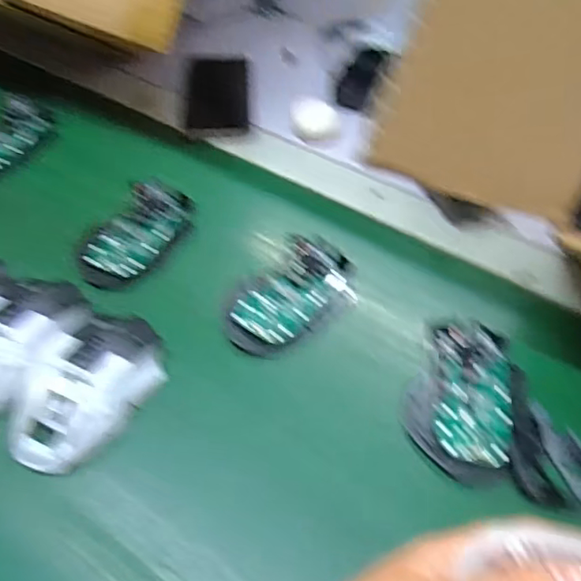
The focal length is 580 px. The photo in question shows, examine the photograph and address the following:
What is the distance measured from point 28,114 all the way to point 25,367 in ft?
1.101

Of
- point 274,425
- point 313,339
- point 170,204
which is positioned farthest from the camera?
point 170,204

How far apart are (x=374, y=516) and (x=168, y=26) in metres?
0.405

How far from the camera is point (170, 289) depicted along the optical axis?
449 mm

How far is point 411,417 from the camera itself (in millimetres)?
383

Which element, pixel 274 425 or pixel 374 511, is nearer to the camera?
pixel 374 511

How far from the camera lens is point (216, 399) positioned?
0.389m

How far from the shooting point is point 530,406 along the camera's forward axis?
1.240 ft

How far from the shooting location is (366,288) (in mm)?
455

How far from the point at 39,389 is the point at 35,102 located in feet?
1.215

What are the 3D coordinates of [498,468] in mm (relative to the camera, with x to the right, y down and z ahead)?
(126, 108, 352)

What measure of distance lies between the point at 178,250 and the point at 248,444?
18.4cm

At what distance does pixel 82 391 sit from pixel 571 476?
30.4cm

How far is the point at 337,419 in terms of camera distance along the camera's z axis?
1.271 feet

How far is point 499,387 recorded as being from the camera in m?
0.388

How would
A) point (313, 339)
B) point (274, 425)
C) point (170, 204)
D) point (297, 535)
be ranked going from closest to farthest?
1. point (297, 535)
2. point (274, 425)
3. point (313, 339)
4. point (170, 204)

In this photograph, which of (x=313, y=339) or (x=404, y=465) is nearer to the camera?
(x=404, y=465)

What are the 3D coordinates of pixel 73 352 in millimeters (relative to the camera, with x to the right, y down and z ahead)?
(-137, 39, 366)

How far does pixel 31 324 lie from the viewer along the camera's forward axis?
0.388m

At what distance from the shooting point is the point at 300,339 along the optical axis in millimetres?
423

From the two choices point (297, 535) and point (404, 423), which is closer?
point (297, 535)

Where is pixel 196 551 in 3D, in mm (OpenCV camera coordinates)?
(-53, 146, 325)

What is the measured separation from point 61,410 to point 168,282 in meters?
0.136
